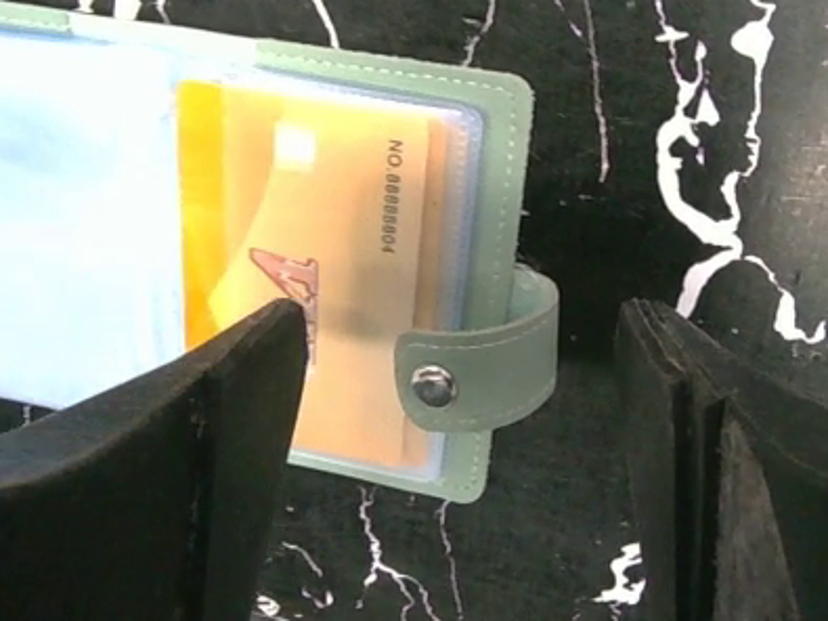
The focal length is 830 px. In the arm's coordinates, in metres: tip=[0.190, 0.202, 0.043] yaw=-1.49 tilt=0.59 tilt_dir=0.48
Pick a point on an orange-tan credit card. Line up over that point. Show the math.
Orange-tan credit card: pixel (309, 194)
Spot straight below the gripper: (496, 259)
Error right in the image: about -0.039 m
Error up in the image: about 0.012 m
Image right, in the arm's axes = (cos(yaw), sin(yaw)) = (cos(-1.49), sin(-1.49)) = (0.081, -0.997)
Image up, in the arm's axes = (-sin(yaw), cos(yaw)) = (0.997, 0.081)
Move = error right * image right + error up * image up = -0.039 * (0.081, -0.997) + 0.012 * (0.997, 0.081) = (0.009, 0.040) m
Target = tip + move = (0.190, 0.202) + (0.009, 0.040) = (0.199, 0.242) m
Distance to move = sqrt(0.009^2 + 0.040^2) = 0.041 m
Already lined up (within 0.02 m)? 0.041 >= 0.02, so no
